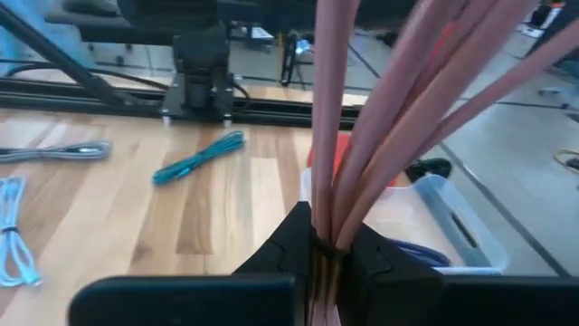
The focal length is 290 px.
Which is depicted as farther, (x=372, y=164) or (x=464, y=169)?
(x=464, y=169)

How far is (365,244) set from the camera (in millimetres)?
72

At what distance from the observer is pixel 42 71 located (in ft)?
1.839

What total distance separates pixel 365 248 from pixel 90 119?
0.547 meters

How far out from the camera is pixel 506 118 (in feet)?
10.199

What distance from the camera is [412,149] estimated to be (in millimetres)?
68

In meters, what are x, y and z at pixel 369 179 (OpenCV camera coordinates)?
(0.020, 0.004, 0.074)

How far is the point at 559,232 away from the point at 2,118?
8.426ft

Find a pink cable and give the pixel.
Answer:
(380, 109)

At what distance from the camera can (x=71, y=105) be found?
1.595 feet

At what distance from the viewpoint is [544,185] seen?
7.221 feet

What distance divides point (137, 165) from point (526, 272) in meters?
1.910

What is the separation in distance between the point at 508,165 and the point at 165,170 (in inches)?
109.13

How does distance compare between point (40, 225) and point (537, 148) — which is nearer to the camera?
point (40, 225)

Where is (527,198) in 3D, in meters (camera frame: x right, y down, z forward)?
(1.666, 0.242, 2.038)

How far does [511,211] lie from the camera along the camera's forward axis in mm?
1903

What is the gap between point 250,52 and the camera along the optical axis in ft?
11.098

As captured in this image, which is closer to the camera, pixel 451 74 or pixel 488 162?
pixel 451 74
